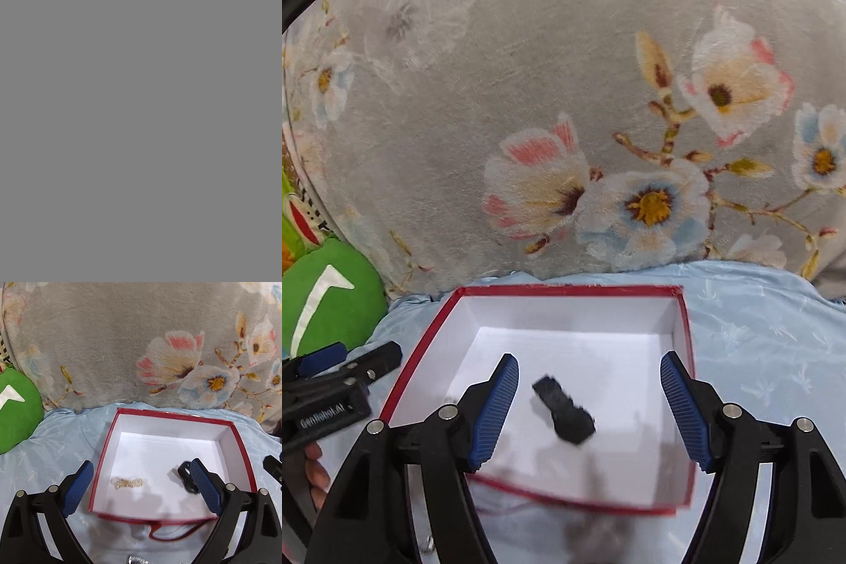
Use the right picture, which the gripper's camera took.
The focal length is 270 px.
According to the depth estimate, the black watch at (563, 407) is 28 centimetres from the camera.
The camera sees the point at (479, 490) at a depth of 23 centimetres.
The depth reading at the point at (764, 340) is 30 centimetres.
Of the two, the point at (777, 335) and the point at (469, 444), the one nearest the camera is the point at (469, 444).
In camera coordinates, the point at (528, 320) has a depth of 41 centimetres.
